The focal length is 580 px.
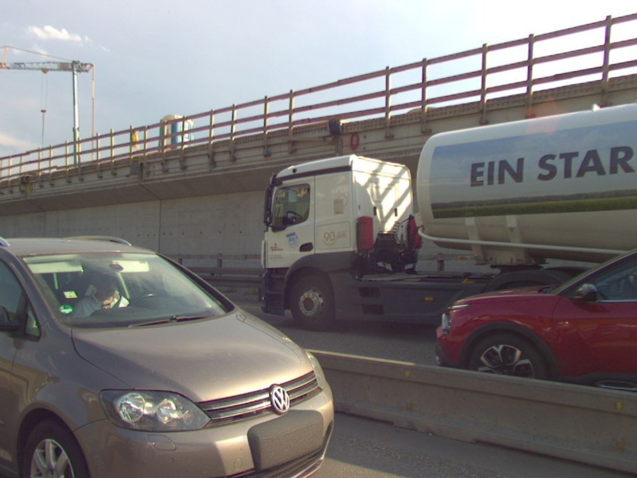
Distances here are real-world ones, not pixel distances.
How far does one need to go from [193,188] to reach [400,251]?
13.5 metres

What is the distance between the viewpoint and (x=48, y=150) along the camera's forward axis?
2811cm

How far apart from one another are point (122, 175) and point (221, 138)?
619 centimetres

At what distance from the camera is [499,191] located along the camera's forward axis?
8661 millimetres

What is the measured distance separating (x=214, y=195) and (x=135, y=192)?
4.20 meters

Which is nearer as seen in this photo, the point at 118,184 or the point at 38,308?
the point at 38,308

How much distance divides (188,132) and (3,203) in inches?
627

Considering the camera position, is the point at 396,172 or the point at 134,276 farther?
the point at 396,172

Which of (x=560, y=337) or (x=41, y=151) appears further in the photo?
(x=41, y=151)

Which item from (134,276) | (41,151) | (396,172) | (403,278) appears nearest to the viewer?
(134,276)

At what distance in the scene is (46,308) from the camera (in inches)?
188

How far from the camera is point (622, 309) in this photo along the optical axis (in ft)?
16.2

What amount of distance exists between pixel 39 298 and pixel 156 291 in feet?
3.58

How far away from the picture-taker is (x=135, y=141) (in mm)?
23957

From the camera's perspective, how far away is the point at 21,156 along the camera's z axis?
29751 mm

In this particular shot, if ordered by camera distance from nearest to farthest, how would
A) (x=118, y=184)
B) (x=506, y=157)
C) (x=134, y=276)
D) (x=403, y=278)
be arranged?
(x=134, y=276) → (x=506, y=157) → (x=403, y=278) → (x=118, y=184)

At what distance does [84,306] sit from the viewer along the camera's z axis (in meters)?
5.16

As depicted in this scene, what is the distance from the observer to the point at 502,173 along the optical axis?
8.63 metres

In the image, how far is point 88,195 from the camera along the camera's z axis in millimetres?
26232

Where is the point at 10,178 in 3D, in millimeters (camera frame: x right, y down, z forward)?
(-16838, -3212, 30479)

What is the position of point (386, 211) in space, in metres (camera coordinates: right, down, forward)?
(1.15, -0.46, 10.16)

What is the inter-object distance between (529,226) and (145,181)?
1809 centimetres

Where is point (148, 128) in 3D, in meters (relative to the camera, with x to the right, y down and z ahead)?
(-6.97, -4.41, 23.35)
